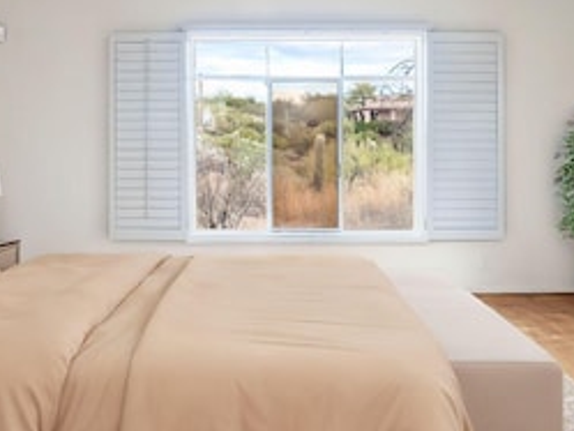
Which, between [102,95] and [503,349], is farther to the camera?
[102,95]

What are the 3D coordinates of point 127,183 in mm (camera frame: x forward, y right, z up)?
(5845, -1194, 256)

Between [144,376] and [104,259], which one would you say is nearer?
[144,376]

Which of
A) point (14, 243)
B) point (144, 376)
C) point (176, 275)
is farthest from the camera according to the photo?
point (14, 243)

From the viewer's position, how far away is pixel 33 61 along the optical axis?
5779 millimetres

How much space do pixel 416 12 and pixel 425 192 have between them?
1376 millimetres

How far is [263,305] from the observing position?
2821 mm

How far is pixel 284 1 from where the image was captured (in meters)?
5.74

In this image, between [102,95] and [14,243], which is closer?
[14,243]

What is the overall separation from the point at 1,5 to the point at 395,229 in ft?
11.3

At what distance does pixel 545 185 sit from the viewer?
5891 mm

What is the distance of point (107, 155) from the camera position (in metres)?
5.87

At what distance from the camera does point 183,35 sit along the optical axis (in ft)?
18.8

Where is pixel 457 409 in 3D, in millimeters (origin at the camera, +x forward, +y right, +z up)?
(2202, 478, -534)

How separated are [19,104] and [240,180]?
176 centimetres

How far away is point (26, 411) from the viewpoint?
7.02 feet

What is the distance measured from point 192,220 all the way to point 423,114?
6.39ft

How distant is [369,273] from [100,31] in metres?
3.31

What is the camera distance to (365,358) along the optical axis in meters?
2.22

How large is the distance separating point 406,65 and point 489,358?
13.0ft

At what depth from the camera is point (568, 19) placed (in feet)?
19.0

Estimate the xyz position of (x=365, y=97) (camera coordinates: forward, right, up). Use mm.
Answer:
(6000, 618, 933)

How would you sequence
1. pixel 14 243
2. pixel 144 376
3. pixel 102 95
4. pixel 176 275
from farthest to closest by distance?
pixel 102 95
pixel 14 243
pixel 176 275
pixel 144 376
